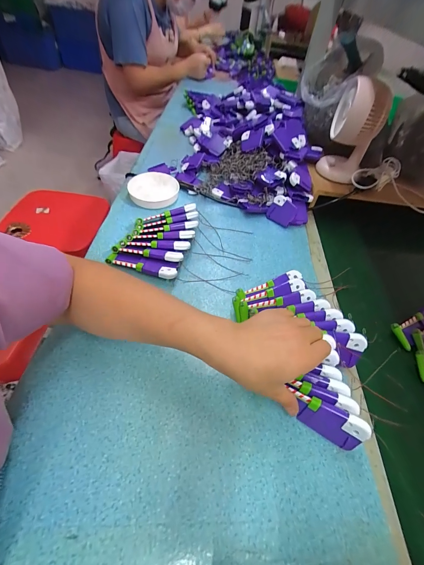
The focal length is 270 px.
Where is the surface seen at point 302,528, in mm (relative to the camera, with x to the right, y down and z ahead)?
(89, 242, 265)

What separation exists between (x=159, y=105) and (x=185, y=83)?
0.876ft

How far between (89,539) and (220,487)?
128 millimetres

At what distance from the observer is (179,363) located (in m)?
0.361

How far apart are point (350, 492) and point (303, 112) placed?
0.762 meters

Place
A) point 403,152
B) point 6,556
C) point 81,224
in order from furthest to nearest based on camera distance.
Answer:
point 81,224 > point 403,152 > point 6,556

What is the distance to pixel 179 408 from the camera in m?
0.327

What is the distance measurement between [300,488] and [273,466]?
3.2cm

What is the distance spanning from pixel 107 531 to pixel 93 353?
0.186m

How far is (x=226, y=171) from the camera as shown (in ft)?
2.094

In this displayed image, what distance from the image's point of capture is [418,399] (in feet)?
1.213

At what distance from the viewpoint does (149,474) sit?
28.1 centimetres

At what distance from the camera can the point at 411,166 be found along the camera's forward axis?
2.011ft

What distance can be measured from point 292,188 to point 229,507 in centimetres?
55.2

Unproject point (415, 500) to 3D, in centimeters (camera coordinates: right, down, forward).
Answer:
(22.3, 24.0, 29.5)

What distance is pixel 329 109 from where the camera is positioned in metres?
0.614

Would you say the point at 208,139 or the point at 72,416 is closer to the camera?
the point at 72,416

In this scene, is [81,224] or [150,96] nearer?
[81,224]

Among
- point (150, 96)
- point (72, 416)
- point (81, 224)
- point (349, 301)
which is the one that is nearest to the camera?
point (72, 416)

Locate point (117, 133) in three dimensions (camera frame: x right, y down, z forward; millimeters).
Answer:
(-506, -799, 1439)

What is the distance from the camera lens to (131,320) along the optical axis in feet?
0.918

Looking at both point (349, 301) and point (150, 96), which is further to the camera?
point (150, 96)

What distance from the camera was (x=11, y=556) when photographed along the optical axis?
0.236 meters
